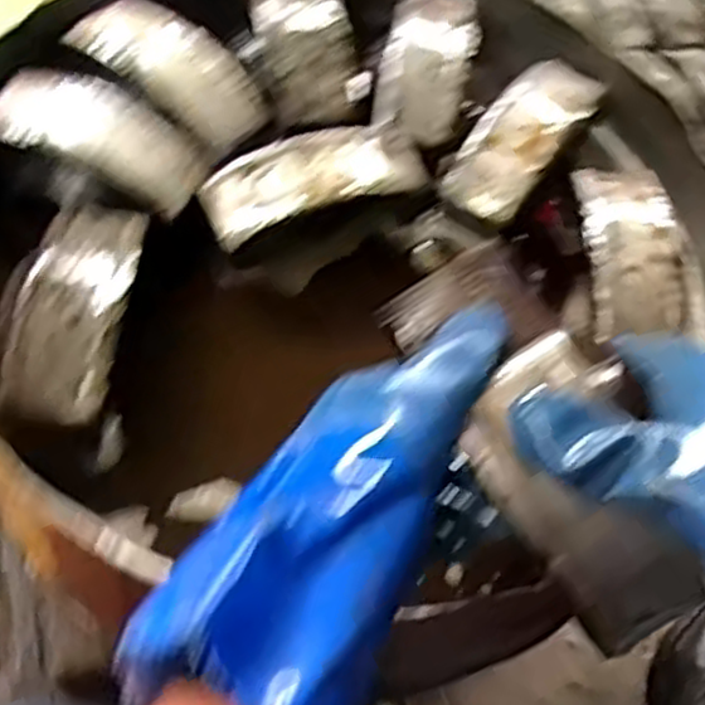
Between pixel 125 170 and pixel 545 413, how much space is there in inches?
15.54

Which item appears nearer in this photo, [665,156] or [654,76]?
[665,156]

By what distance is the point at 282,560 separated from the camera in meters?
0.317

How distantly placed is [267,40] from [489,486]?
47.5cm

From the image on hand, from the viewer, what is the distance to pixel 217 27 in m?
0.720

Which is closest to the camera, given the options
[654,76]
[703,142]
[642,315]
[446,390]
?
[446,390]

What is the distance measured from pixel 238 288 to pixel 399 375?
322 mm

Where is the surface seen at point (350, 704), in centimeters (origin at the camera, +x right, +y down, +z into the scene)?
(-0.1, 12.0, 30.8)

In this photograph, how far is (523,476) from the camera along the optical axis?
0.379m

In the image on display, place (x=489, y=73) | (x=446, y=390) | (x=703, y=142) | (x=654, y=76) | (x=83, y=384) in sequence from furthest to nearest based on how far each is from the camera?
(x=654, y=76) → (x=489, y=73) → (x=703, y=142) → (x=83, y=384) → (x=446, y=390)

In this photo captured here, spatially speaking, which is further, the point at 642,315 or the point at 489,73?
the point at 489,73

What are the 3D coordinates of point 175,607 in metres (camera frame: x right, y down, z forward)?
(-0.056, 0.081, 0.287)

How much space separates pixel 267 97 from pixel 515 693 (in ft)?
1.904

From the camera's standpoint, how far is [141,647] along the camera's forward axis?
284mm

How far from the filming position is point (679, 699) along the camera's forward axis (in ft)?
2.637

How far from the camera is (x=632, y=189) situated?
687 mm

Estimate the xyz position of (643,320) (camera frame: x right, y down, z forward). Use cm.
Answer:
(20.2, -2.2, 63.6)

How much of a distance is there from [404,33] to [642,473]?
1.664ft

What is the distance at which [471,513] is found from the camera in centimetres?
41.3

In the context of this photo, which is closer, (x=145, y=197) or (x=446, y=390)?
(x=446, y=390)

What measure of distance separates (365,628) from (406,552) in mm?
36

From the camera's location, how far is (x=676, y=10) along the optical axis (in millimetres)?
1198

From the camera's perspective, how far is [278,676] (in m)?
0.297
